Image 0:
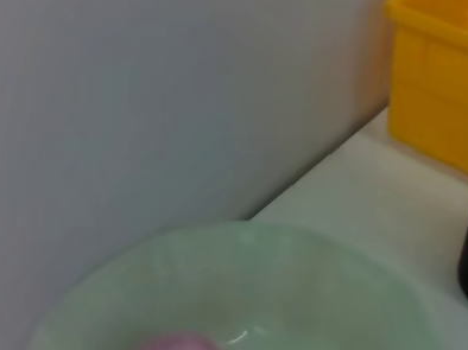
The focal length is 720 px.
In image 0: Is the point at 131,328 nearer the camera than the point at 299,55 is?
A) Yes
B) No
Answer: A)
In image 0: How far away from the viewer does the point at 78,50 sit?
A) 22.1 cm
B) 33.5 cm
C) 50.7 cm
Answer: B)
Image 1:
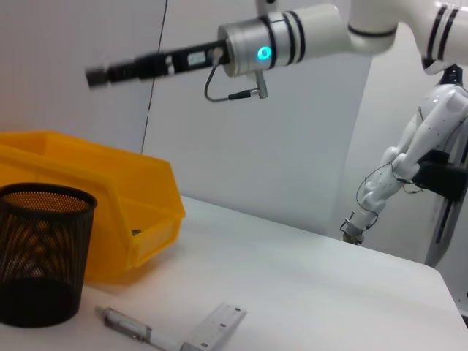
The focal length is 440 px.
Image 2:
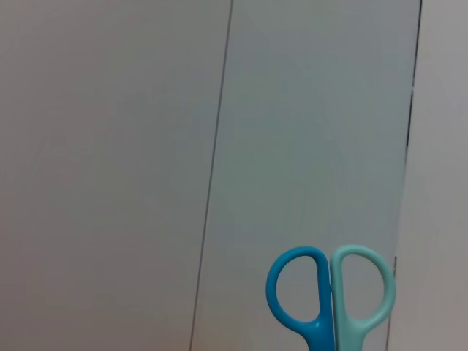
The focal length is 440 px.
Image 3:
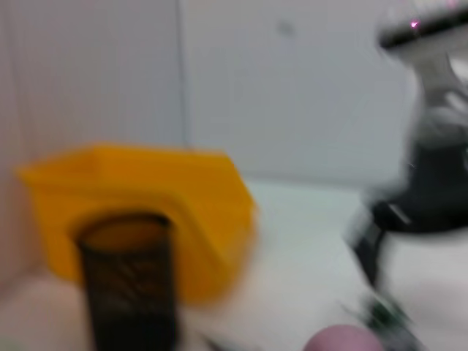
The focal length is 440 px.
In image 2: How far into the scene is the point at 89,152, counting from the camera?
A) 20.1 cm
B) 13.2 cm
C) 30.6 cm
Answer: C)
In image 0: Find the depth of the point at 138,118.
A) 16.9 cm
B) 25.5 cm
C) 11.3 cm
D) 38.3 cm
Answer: D)
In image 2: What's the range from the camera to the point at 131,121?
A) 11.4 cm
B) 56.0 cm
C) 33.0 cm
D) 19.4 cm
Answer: C)
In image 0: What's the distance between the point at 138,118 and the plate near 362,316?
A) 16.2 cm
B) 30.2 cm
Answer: A)
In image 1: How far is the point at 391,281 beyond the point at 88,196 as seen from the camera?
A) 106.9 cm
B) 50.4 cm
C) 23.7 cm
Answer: C)
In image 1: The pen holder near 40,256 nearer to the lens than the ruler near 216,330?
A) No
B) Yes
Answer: B)
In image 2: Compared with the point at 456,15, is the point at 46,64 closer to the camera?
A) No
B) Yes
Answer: B)
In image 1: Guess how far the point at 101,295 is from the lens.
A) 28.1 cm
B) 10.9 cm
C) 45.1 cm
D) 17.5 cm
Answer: C)
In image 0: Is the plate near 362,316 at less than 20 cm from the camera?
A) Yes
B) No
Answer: B)
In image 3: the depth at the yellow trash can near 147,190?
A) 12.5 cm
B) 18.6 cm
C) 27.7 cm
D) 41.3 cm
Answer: D)
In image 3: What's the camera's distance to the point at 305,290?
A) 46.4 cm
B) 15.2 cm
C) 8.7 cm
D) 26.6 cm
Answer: A)
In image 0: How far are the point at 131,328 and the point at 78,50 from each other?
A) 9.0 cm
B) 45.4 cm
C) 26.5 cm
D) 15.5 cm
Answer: D)
